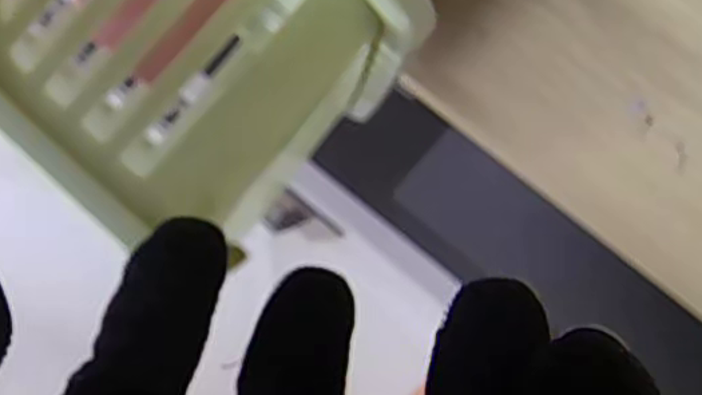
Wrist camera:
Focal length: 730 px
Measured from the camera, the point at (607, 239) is 0.588 meters away.
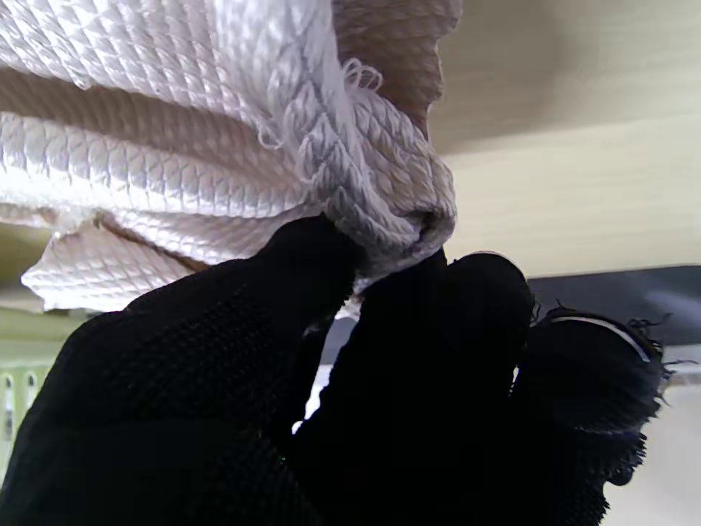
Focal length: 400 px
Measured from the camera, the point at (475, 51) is 0.099 meters away.
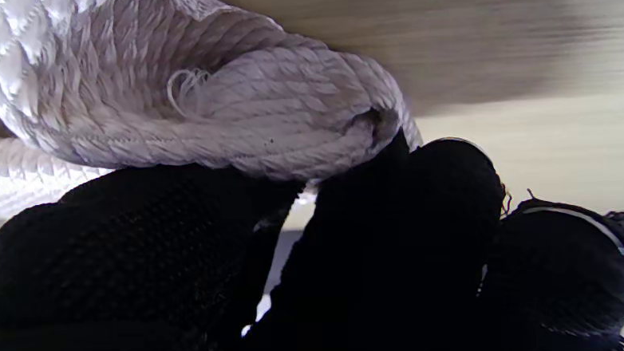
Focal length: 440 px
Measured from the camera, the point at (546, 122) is 0.167 meters away.
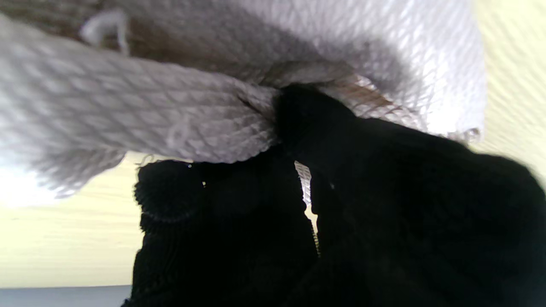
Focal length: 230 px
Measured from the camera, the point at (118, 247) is 0.221 meters away.
